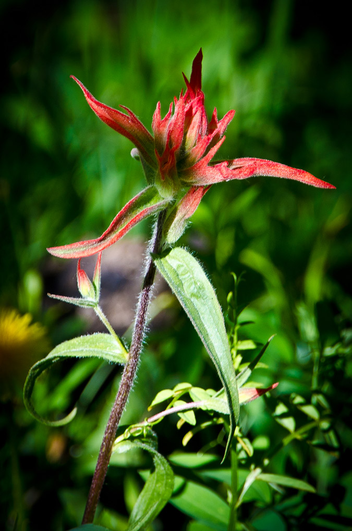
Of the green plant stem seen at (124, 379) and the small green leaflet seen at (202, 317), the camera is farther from the green plant stem.
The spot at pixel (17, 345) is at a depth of 20.3 cm.
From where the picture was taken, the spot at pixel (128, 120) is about 13.8 cm away.
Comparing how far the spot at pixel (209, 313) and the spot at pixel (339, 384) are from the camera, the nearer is the spot at pixel (209, 313).
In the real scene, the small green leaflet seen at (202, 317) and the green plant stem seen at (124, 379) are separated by 3.5 cm, point to point.
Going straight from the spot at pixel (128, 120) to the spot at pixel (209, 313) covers 4.9 cm.
